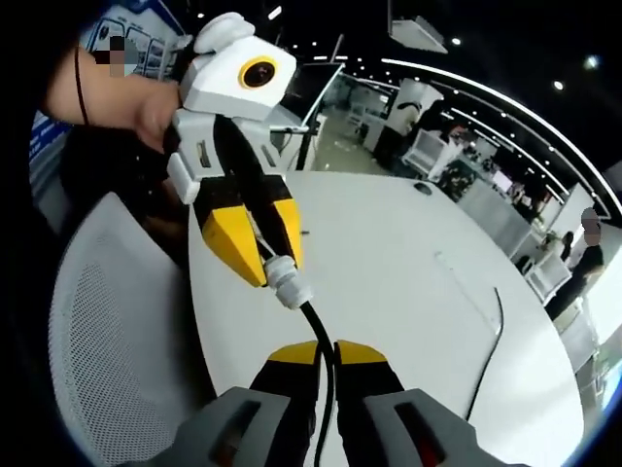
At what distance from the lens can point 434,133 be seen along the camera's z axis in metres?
2.192

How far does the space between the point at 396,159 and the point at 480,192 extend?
2397 mm

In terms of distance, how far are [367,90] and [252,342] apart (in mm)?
5292

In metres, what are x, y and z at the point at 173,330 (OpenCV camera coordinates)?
(-0.221, 0.133, 0.230)

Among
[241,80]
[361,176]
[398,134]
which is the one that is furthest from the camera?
[398,134]

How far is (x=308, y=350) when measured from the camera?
9.1cm

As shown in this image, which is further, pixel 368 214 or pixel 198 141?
pixel 368 214

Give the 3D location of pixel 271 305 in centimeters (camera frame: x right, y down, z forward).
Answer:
(-7.5, 9.8, 29.9)

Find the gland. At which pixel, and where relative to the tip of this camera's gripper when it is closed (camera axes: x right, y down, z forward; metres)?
(290, 282), offset (-0.021, -0.039, -0.014)

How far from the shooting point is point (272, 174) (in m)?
0.141

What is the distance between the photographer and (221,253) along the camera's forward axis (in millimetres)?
107

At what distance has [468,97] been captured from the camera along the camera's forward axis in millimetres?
2955

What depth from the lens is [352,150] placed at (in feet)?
12.075

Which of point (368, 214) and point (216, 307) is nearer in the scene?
point (216, 307)

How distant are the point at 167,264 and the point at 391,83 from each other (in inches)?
226.95

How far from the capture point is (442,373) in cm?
26.4

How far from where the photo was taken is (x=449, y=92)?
3.299m

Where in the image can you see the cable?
(317,327)

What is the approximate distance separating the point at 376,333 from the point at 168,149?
0.357 m
